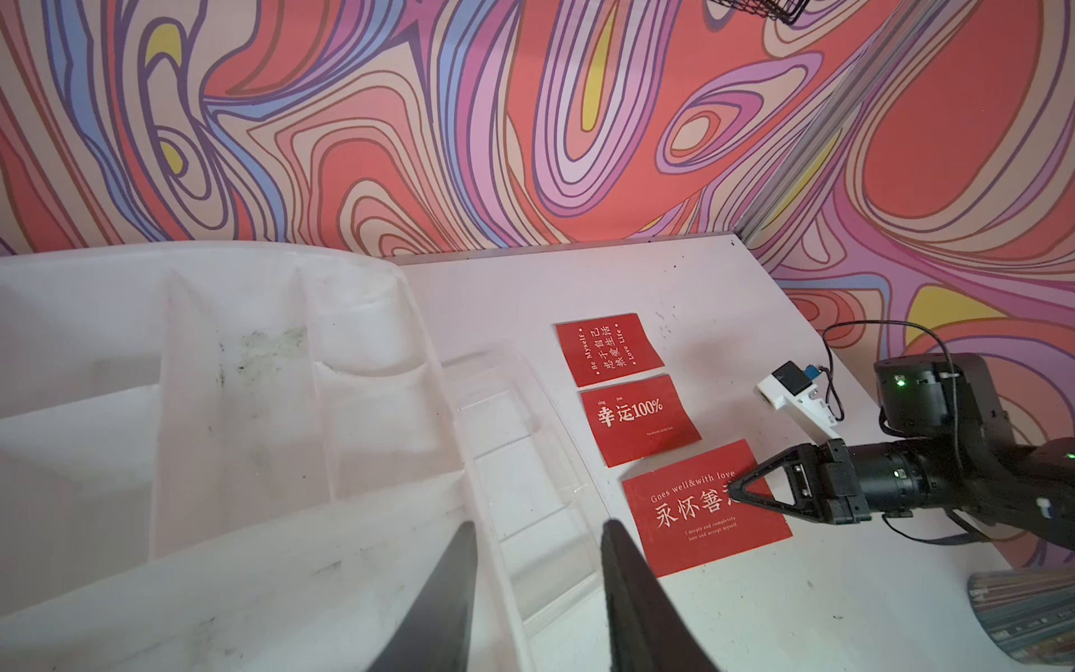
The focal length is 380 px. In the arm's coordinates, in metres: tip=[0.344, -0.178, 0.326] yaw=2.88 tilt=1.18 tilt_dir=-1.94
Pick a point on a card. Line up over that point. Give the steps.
Card: at (640, 423)
Where the gripper would land: (488, 592)
Offset right in the image ≈ 0.214 m
Offset up in the image ≈ 0.203 m
Image right, in the arm's axes = (cos(yaw), sin(yaw)) = (cos(2.88), sin(2.88)) = (-0.966, 0.259)
Image up, in the arm's axes = (-sin(yaw), cos(yaw)) = (-0.259, -0.966)
Move = offset right · image right + offset up · image up = 0.214 · (-0.966, 0.259) + 0.203 · (-0.259, -0.966) = (-0.259, -0.141) m
New position = tip + move = (0.344, -0.178) + (-0.259, -0.141) = (0.085, -0.319) m
Length of the move = √((-0.259)² + (-0.141)²) = 0.295 m
Lined up already (within 0.02 m)? 0.295 ≥ 0.02, so no
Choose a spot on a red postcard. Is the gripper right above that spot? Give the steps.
Red postcard: at (696, 528)
Where the gripper would land: (488, 592)
Offset right in the image ≈ 0.263 m
Offset up in the image ≈ 0.088 m
Image right, in the arm's axes = (cos(yaw), sin(yaw)) = (cos(2.88), sin(2.88)) = (-0.966, 0.259)
Image up, in the arm's axes = (-sin(yaw), cos(yaw)) = (-0.259, -0.966)
Move = offset right · image right + offset up · image up = 0.263 · (-0.966, 0.259) + 0.088 · (-0.259, -0.966) = (-0.277, -0.017) m
New position = tip + move = (0.344, -0.178) + (-0.277, -0.017) = (0.067, -0.195) m
Length of the move = √((-0.277)² + (-0.017)²) = 0.278 m
Lined up (within 0.02 m)? 0.278 ≥ 0.02, so no
